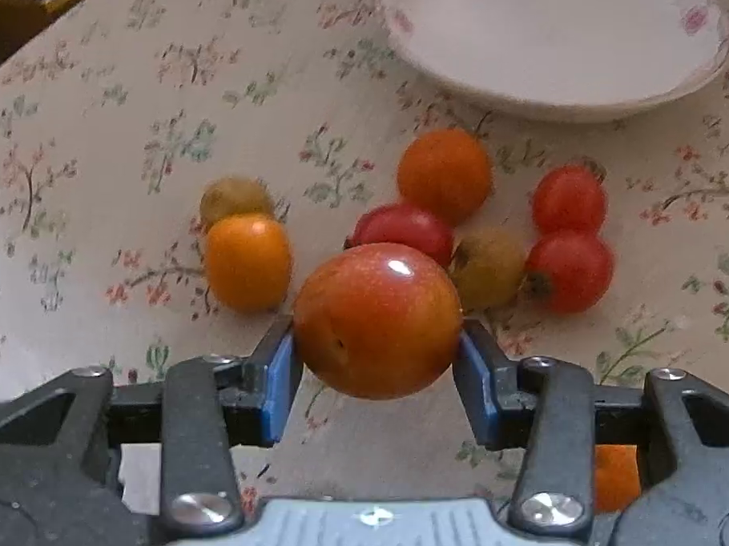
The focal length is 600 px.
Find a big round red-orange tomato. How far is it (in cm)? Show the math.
Pixel: (378, 319)
Edge pixels: (359, 247), (396, 398)
Size in pixels = sqrt((396 - 359)**2 + (398 - 247)**2) = 155 px
Actual size ~ 3.4 cm
Depth = focal length * actual size / size in pixels = 600 * 3.4 / 155 = 13.2 cm
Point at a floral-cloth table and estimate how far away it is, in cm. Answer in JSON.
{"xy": [50, 198], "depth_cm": 26.2}
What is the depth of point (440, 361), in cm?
12.4
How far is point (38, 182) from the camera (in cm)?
27.2
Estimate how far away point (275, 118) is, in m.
0.289
